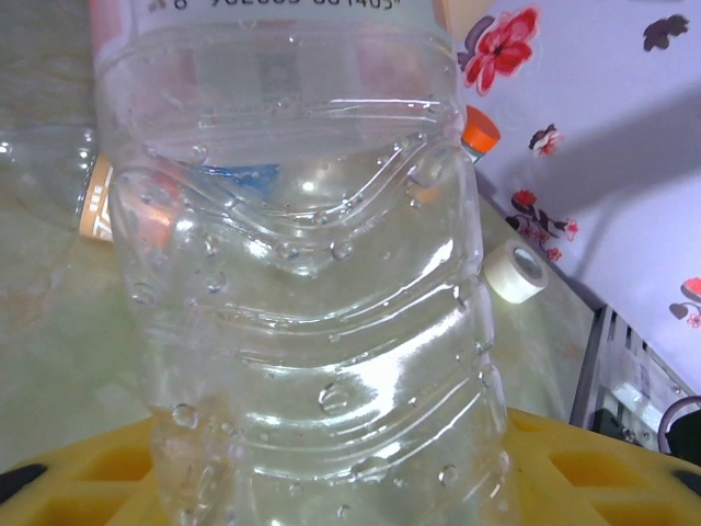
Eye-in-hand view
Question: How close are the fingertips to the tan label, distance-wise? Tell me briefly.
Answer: 0.205 metres, roughly.

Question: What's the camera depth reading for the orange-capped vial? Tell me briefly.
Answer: Approximately 0.435 metres.

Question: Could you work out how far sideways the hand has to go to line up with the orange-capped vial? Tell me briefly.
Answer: From here, 0.123 metres to the right.

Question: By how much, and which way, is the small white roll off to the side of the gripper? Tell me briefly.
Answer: 0.170 metres to the right, roughly.

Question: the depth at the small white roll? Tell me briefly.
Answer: Roughly 0.462 metres from the viewpoint.

